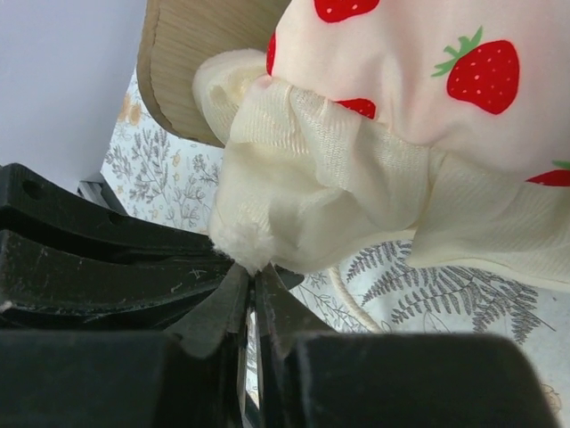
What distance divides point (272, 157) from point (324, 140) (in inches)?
0.90

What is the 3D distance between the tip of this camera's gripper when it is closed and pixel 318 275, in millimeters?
134

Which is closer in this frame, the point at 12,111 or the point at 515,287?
the point at 515,287

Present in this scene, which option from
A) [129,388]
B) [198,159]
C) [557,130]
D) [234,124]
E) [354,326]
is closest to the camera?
[129,388]

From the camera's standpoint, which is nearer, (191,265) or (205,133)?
(191,265)

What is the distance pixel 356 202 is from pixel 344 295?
155 millimetres

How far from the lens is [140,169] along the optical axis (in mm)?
451

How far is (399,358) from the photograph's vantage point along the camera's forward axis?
3.3 cm

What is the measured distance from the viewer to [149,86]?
0.159 m

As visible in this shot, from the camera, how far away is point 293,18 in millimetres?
94

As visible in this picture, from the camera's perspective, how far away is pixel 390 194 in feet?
0.356

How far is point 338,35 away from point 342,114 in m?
0.019

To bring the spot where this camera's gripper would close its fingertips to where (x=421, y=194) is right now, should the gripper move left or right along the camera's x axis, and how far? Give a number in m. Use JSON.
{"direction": "right", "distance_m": 0.049}

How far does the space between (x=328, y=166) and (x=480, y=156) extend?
3.6 cm

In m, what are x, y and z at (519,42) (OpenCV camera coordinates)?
(0.048, -0.036, 0.084)

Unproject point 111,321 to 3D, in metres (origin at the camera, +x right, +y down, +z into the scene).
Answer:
(-0.060, 0.037, 0.128)

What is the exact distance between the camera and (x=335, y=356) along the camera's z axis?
34mm

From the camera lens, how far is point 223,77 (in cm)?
13.5

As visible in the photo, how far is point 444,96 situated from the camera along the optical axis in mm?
95

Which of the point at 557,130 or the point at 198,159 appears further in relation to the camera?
the point at 198,159

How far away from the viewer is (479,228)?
0.107 metres

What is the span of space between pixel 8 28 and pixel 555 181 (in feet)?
1.737

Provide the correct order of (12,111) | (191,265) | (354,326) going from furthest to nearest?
1. (12,111)
2. (354,326)
3. (191,265)

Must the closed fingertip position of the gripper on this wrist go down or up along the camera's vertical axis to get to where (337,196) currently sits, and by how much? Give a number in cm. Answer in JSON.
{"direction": "up", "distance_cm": 2.5}

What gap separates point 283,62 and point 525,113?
56 millimetres

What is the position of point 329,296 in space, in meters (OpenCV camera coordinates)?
(0.030, 0.057, 0.268)

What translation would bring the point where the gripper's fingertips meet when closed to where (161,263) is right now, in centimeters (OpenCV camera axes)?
(-3.4, -0.1, -0.7)
